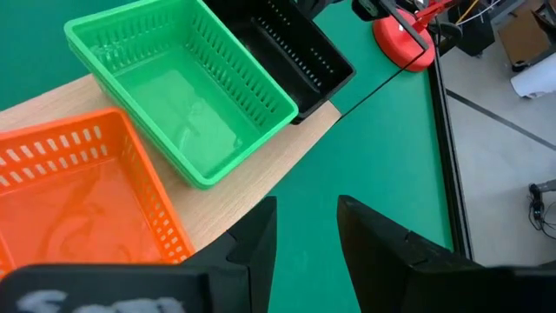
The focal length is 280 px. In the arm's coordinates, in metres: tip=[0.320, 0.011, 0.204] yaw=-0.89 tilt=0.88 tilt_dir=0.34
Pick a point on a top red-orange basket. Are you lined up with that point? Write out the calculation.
Top red-orange basket: pixel (88, 213)
Spot straight below the gripper: (222, 255)
Error right in the picture ≈ -0.111 m
Error up in the picture ≈ 0.025 m
Picture right, in the arm's axes = (cos(yaw), sin(yaw)) = (cos(-0.89), sin(-0.89)) = (0.629, -0.777)
Picture up, in the arm's axes = (-sin(yaw), cos(yaw)) = (0.777, 0.629)
Move = error right × picture right + error up × picture up = -0.111 × (0.629, -0.777) + 0.025 × (0.777, 0.629) = (-0.050, 0.102) m
Target = tip + move = (0.320, 0.011) + (-0.050, 0.102) = (0.270, 0.113) m
Length of the move = √((-0.050)² + 0.102²) = 0.114 m
Lined up (within 0.02 m)? 0.114 ≥ 0.02, so no
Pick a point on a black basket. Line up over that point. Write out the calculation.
Black basket: pixel (281, 36)
Spot straight below the gripper: (222, 255)
Error right in the picture ≈ 0.050 m
Error up in the picture ≈ 0.279 m
Picture right, in the arm's axes = (cos(yaw), sin(yaw)) = (cos(-0.89), sin(-0.89)) = (0.629, -0.777)
Picture up, in the arm's axes = (-sin(yaw), cos(yaw)) = (0.777, 0.629)
Move = error right × picture right + error up × picture up = 0.050 × (0.629, -0.777) + 0.279 × (0.777, 0.629) = (0.248, 0.137) m
Target = tip + move = (0.320, 0.011) + (0.248, 0.137) = (0.568, 0.148) m
Length of the move = √(0.248² + 0.137²) = 0.283 m
Lined up before the move (within 0.02 m)? 0.283 ≥ 0.02, so no
